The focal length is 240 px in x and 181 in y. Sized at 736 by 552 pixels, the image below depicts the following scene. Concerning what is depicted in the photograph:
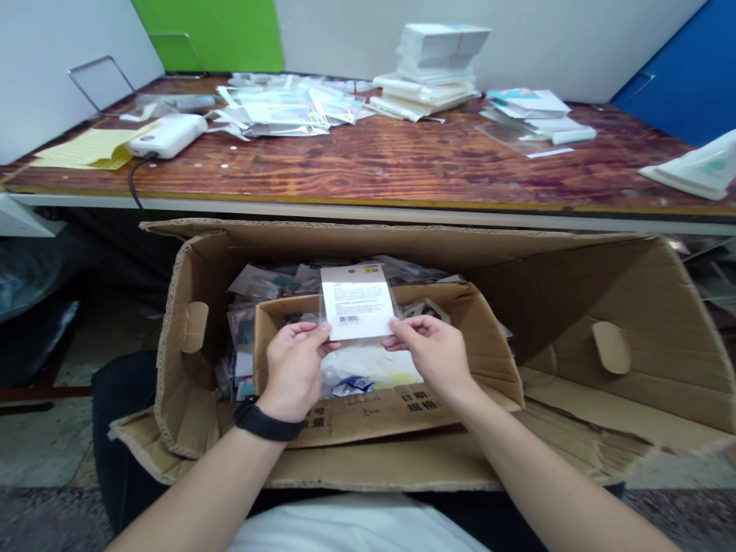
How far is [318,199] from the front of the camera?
1.096 feet

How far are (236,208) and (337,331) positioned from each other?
0.886 feet

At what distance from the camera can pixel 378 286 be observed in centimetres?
32.3

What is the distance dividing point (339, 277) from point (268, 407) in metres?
0.200

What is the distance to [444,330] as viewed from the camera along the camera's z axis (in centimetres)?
28.0

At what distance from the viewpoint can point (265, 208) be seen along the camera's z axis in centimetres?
33.4

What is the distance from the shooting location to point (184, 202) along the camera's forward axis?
309 mm

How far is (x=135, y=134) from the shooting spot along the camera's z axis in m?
0.315

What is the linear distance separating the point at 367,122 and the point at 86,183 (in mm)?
500

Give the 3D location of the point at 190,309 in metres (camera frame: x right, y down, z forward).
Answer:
(-0.244, 0.061, 0.304)

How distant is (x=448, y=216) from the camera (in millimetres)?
375

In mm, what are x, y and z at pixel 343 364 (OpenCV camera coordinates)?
(-45, 210, 429)

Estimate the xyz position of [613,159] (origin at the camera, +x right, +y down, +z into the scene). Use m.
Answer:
(0.424, -0.270, 0.469)

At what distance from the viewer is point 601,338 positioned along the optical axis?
1.255ft

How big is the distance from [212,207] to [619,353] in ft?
2.092

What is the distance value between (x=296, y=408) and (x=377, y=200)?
338 millimetres

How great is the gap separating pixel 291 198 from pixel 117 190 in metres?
0.254

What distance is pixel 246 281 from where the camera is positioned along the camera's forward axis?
50.5cm
